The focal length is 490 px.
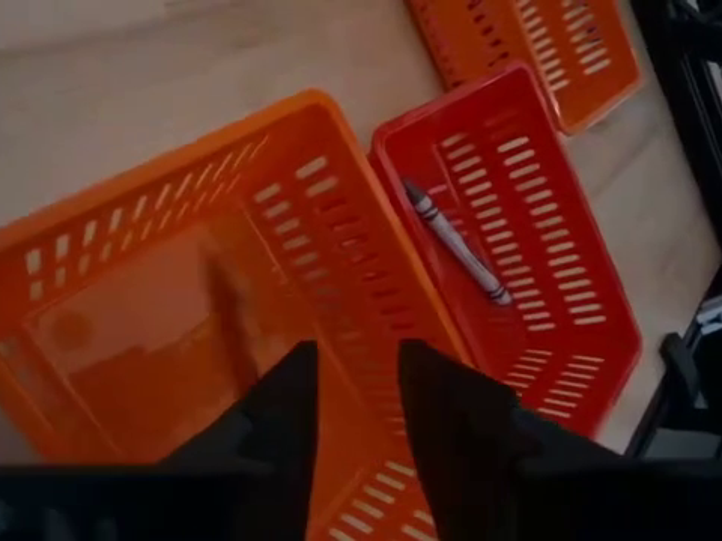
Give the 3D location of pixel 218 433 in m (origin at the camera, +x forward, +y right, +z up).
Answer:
(0.061, -0.018, -0.021)

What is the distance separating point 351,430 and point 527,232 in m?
0.133

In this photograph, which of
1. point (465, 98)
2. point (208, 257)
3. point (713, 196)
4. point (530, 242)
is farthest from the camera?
point (713, 196)

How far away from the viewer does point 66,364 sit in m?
0.143

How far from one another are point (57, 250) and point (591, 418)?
0.691ft

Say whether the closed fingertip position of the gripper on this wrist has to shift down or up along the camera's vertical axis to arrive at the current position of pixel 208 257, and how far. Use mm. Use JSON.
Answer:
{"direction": "up", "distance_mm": 25}

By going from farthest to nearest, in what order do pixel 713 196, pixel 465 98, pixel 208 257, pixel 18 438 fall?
pixel 713 196, pixel 465 98, pixel 208 257, pixel 18 438

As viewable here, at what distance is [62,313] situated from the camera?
144 millimetres

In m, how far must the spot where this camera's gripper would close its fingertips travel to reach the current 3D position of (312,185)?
0.074

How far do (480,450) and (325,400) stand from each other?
136 mm

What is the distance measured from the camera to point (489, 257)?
0.267m

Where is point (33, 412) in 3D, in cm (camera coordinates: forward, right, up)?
(9.2, -6.6, -2.9)

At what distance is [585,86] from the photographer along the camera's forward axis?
0.307 m

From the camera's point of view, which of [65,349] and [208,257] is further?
[208,257]

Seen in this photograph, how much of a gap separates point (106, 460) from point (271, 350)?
6.7 cm

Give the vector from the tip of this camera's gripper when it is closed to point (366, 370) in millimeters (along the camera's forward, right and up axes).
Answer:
(86, 1, -20)

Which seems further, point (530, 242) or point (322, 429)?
point (530, 242)

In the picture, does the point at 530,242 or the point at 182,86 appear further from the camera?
the point at 530,242

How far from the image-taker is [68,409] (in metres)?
0.140

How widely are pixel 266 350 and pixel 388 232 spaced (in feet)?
0.224

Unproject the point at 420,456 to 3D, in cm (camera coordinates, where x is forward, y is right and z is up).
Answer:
(8.9, 1.1, -3.4)

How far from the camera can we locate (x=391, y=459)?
205mm

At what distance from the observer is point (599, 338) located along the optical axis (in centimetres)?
25.1

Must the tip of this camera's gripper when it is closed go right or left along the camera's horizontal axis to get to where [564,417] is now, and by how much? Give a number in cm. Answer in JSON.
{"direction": "right", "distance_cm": 8.8}

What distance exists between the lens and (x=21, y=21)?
0.149 metres

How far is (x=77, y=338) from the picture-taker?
0.478ft

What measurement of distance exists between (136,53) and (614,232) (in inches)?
13.56
